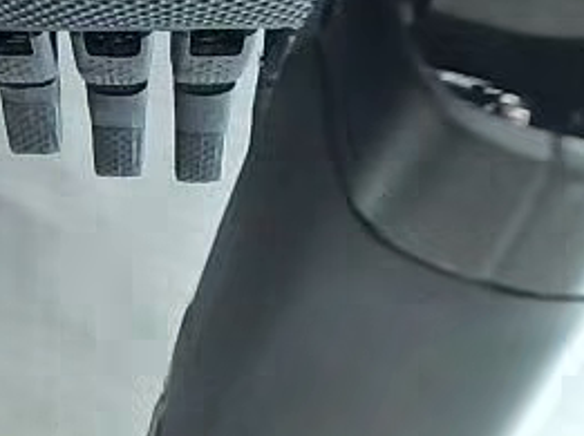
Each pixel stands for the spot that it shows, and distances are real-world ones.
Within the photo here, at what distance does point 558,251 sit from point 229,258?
1.17 inches

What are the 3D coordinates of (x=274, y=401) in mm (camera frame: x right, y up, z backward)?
(-2, -18, -71)

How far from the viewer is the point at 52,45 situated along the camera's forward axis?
0.131 meters

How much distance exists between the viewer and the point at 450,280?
65mm

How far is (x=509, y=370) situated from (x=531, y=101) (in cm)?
2.5

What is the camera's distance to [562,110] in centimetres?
6.8

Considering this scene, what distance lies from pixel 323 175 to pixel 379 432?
0.028m

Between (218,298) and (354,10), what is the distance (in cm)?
3.2

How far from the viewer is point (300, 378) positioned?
7.0cm

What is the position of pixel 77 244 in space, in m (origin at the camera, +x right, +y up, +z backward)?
(-0.200, -0.026, -0.613)

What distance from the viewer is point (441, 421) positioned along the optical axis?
73 millimetres

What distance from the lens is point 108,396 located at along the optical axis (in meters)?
0.670

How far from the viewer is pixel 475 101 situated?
64mm

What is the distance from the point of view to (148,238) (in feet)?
2.115

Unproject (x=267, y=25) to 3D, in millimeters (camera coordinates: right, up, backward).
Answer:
(-4, 33, -114)

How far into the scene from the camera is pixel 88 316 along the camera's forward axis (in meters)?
0.637
